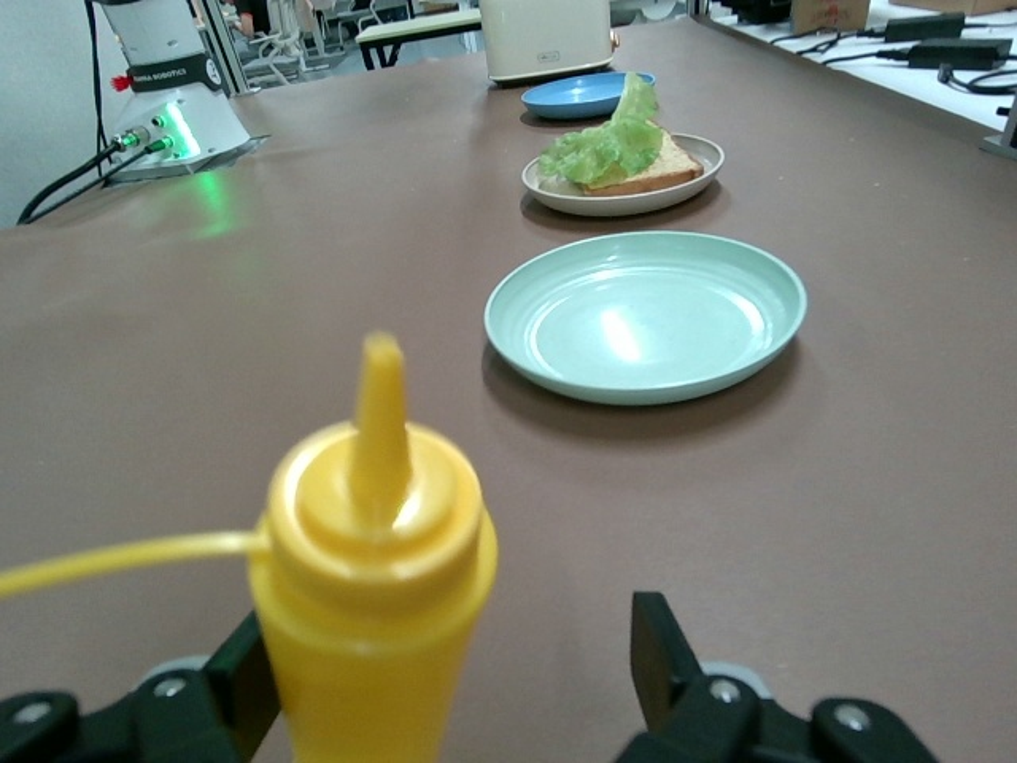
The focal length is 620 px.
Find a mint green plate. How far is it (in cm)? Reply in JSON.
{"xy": [652, 317], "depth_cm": 40.9}
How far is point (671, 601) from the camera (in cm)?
24.5
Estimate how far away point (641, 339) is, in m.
0.390
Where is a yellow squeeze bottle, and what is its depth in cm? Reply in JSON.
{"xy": [372, 579], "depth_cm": 10.4}
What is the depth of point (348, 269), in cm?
56.4
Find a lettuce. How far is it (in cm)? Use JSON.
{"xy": [595, 158], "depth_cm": 59.6}
